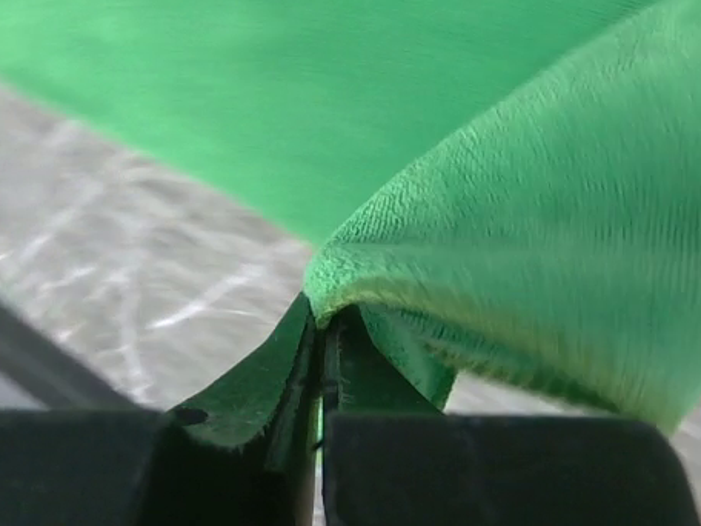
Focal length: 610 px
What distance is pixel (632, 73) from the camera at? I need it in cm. 14.0 cm
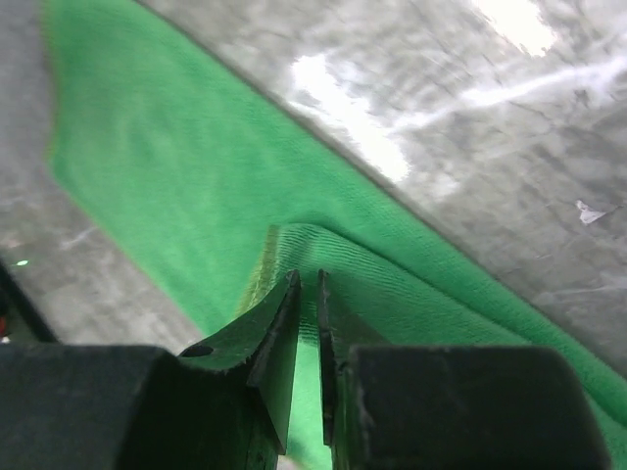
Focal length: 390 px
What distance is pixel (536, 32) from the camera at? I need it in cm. 11.6 cm
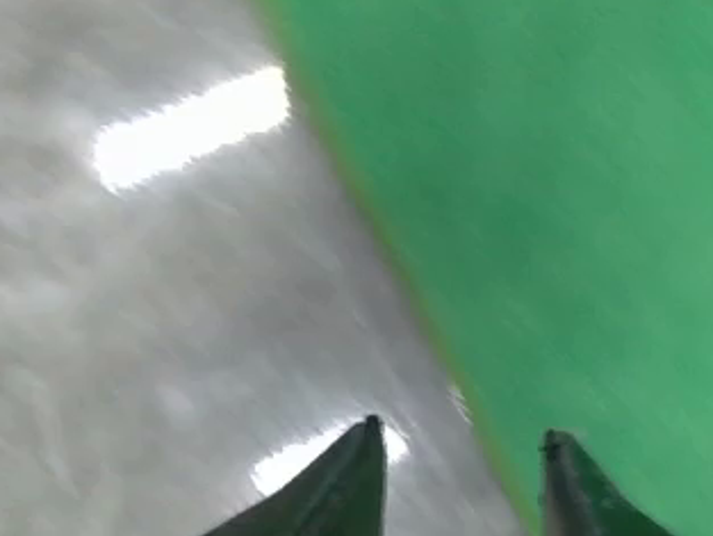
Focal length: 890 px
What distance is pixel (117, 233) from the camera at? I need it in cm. 25.0 cm
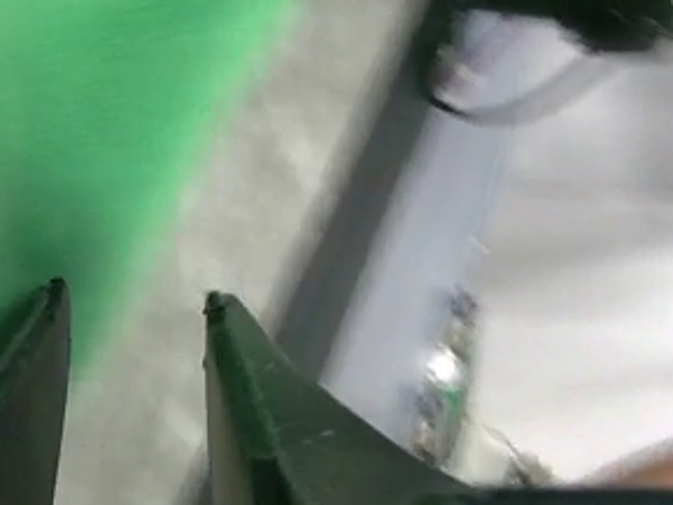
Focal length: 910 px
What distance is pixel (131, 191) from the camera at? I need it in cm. 16.9 cm
